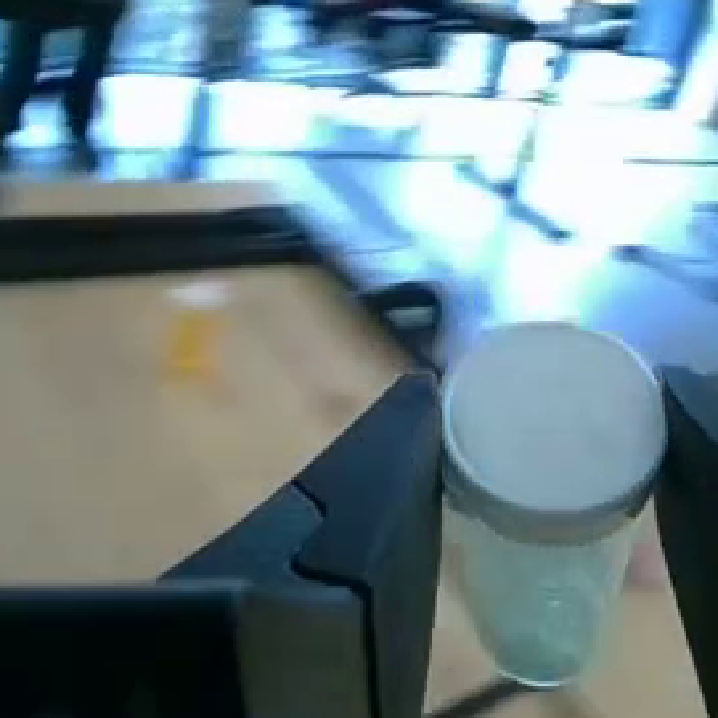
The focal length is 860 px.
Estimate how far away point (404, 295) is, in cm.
72.8
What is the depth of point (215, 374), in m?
0.61
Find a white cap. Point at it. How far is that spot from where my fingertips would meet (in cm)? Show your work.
Where the fingertips would meet: pixel (554, 403), depth ≈ 10.9 cm
White cap: pixel (549, 401), depth ≈ 10.0 cm
Forward = object depth − fingertip depth = 10.0 − 10.9 = -0.9 cm
Right of the fingertips ≈ -0.1 cm
Down from the fingertips ≈ -0.2 cm
Total distance = √(forward² + right² + down²) = √((-0.9)² + (-0.1)² + (-0.2)²) = 0.9 cm
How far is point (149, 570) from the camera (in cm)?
44.1
